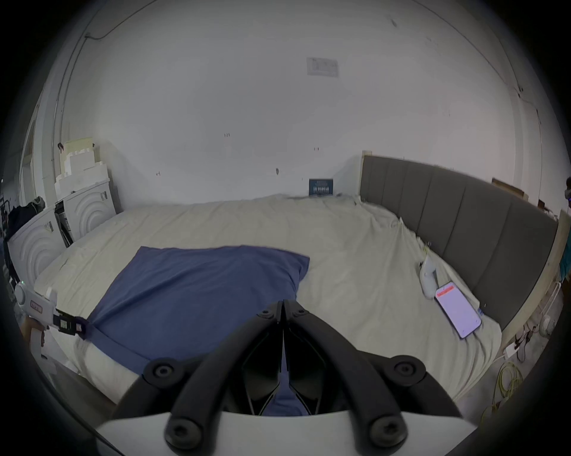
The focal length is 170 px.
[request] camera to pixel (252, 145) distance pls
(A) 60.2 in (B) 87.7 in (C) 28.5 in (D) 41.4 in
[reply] (D) 41.4 in
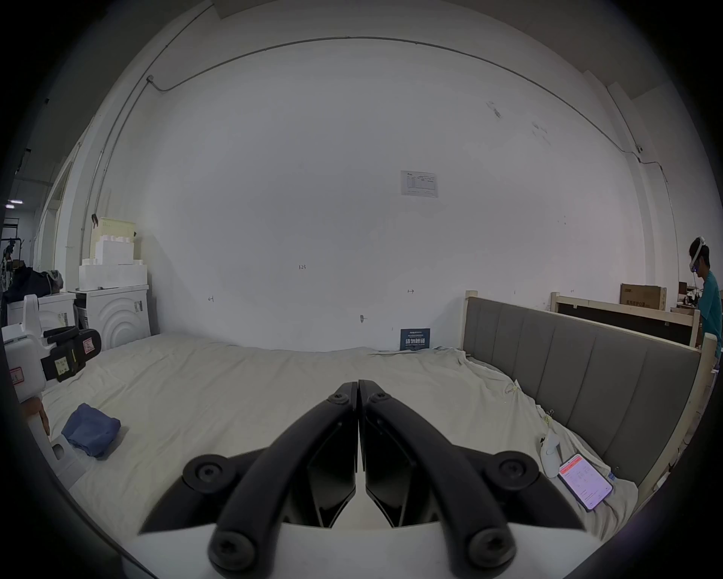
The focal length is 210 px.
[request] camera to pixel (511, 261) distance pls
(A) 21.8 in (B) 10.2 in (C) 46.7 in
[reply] (C) 46.7 in
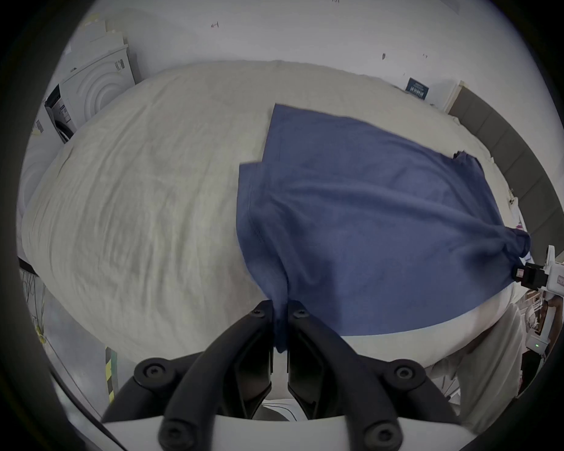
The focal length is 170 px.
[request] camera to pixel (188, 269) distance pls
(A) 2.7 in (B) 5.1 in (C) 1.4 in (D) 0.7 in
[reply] (B) 5.1 in
